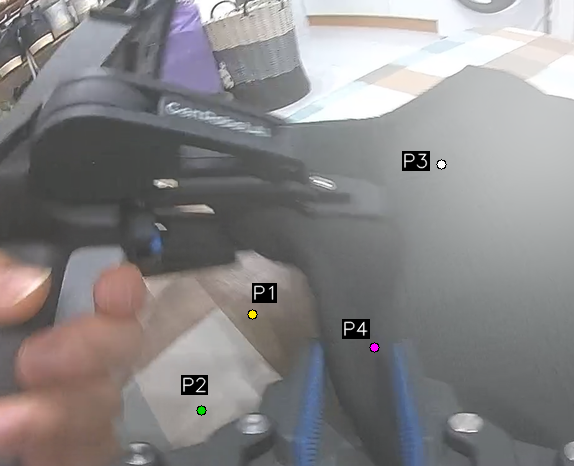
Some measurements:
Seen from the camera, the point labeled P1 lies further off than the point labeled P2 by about 3cm.
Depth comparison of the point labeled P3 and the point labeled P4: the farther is the point labeled P3.
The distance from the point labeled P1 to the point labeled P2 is 5cm.
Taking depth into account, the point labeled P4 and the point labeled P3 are 11cm apart.
